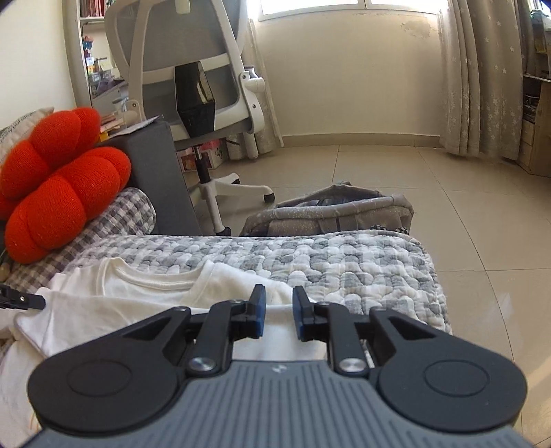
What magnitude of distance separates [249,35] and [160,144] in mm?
1305

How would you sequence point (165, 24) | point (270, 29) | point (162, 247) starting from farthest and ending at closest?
point (270, 29) > point (165, 24) > point (162, 247)

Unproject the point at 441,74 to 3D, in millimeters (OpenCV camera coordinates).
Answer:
(1180, -1103, 1304)

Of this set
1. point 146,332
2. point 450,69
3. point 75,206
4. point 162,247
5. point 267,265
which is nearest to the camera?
point 146,332

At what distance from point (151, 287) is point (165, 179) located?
50.3cm

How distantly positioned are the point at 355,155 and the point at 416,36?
1.05m

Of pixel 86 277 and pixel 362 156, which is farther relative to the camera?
pixel 362 156

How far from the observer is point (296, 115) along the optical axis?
6.006 ft

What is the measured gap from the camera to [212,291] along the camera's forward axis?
8.07 inches

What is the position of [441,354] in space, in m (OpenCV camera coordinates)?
(0.044, 0.034, 0.052)

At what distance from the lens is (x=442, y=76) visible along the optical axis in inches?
51.23

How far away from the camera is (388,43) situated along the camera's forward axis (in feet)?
4.33

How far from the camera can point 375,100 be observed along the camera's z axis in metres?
1.60

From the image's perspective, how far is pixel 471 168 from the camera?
4.193 feet

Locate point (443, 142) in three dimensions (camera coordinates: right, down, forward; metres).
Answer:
(1.186, -0.613, 1.473)

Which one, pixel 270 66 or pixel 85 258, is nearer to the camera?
pixel 85 258

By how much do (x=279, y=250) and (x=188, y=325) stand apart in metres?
0.19

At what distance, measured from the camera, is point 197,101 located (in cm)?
74.6

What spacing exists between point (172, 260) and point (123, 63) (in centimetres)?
78.2

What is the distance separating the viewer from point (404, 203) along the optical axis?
35.2 cm

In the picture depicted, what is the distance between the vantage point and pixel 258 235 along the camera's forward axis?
1.170 ft

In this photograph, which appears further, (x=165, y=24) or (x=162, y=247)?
(x=165, y=24)

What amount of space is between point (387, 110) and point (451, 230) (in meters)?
1.17
